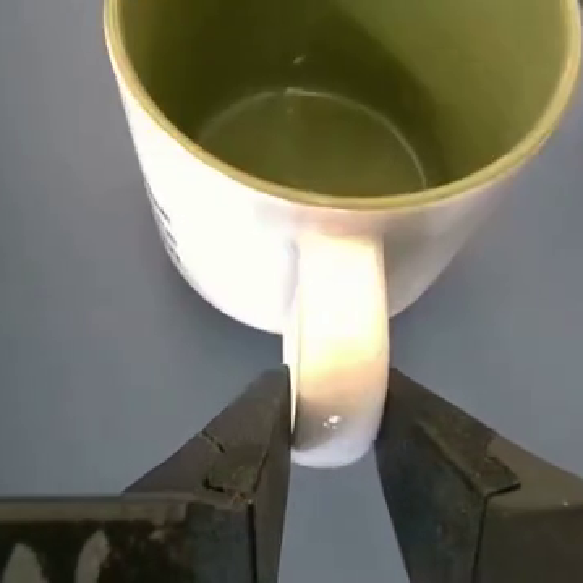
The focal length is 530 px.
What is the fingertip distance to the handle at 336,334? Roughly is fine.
Roughly 1in

